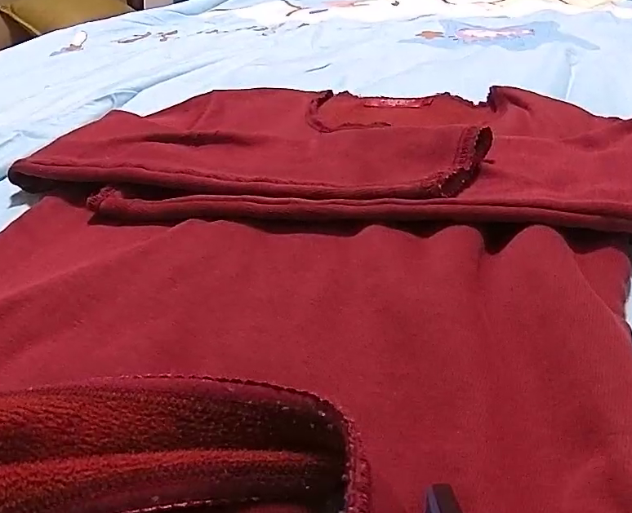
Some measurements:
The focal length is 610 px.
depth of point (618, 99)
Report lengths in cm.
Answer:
51.2 cm, roughly.
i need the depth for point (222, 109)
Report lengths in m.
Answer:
Roughly 0.528 m from the viewpoint.
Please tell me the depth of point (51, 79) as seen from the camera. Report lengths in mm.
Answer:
About 916 mm.
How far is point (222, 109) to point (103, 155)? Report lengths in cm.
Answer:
roughly 14.1 cm
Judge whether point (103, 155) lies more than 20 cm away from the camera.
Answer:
Yes.
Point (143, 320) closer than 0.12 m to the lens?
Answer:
No.
